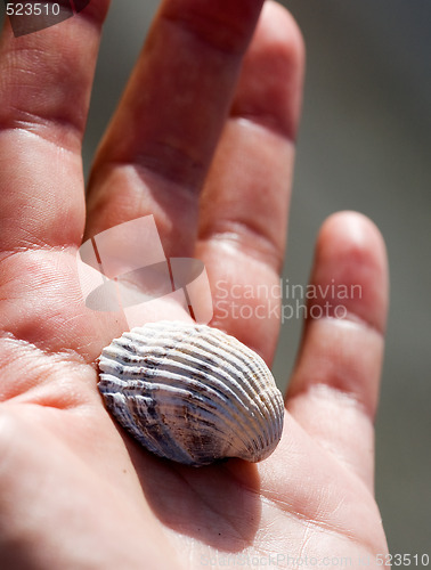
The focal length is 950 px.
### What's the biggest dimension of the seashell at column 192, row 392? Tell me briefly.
Somewhere around 3.7 centimeters.

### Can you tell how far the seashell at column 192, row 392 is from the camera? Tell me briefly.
Depth: 17.9 centimeters.

